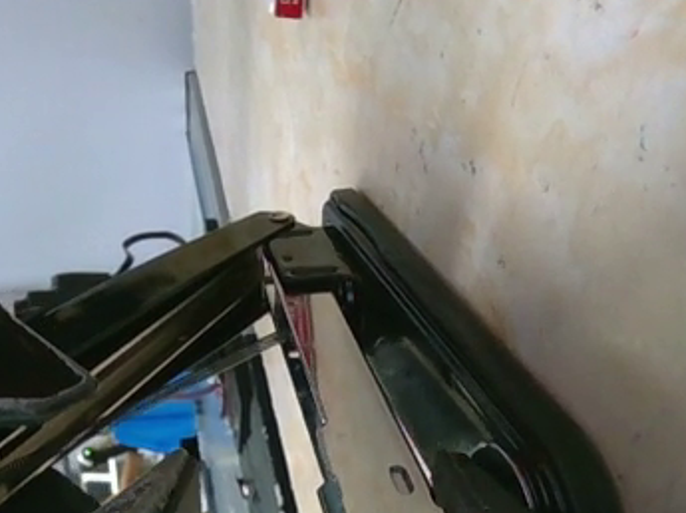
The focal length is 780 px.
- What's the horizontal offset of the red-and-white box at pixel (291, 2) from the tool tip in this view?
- left 1.3 centimetres
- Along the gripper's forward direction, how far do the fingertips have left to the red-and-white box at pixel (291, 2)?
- 18.9 centimetres
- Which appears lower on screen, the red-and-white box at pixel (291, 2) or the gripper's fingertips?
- the gripper's fingertips
